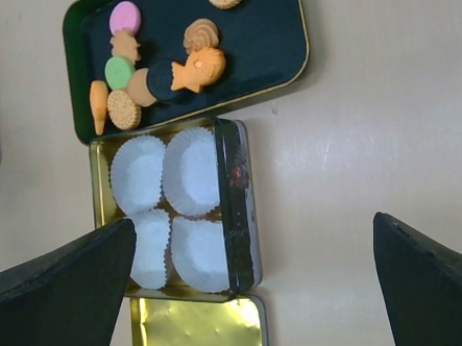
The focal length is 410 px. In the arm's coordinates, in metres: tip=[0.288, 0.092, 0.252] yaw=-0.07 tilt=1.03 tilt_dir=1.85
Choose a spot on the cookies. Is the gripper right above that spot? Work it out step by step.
Cookies: at (197, 70)
Spot straight below the gripper: (395, 207)
Gap right in the image ≈ -0.180 m
Gap up in the image ≈ 0.136 m
Image right, in the arm's axes = (cos(yaw), sin(yaw)) = (cos(-0.07), sin(-0.07)) = (0.998, -0.070)
Image up, in the arm's axes = (-sin(yaw), cos(yaw)) = (0.070, 0.998)
Move = gap right × image right + gap up × image up = -0.180 × (0.998, -0.070) + 0.136 × (0.070, 0.998) = (-0.170, 0.148) m
Target = tip + move = (0.288, 0.092) + (-0.170, 0.148) = (0.118, 0.240) m
Distance to move = √((-0.170)² + 0.148²) = 0.225 m
Lined up (within 0.02 m)? 0.225 ≥ 0.02, so no
